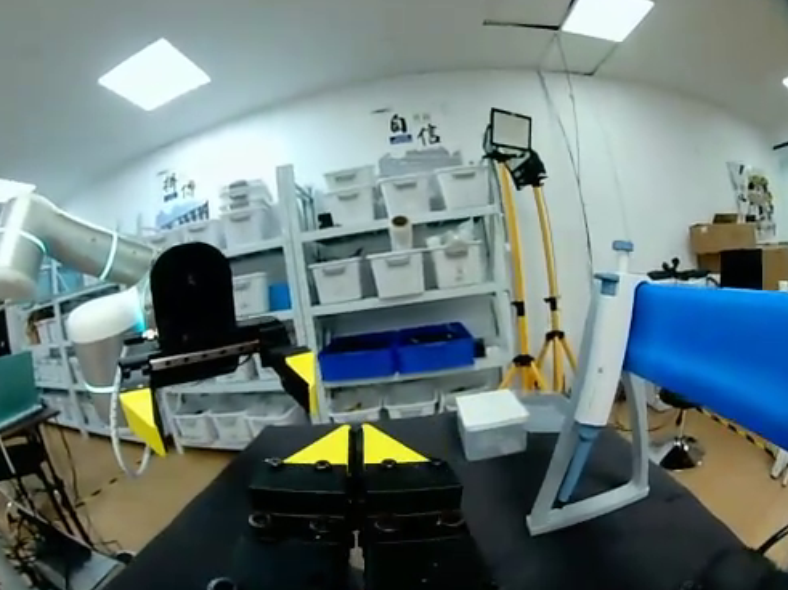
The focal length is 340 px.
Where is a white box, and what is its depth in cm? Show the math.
Pixel: (395, 268)
Opposite edges: (374, 276), (422, 271)
Apparent size = sqrt((422 - 374)^2 + (276 - 271)^2) = 48 px
Physical size: about 24.8 cm
Depth = focal length * physical size / apparent size = 340 * 24.8 / 48 = 175.7 cm
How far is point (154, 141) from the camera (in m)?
2.406
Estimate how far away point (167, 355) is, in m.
0.221
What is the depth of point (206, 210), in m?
2.485
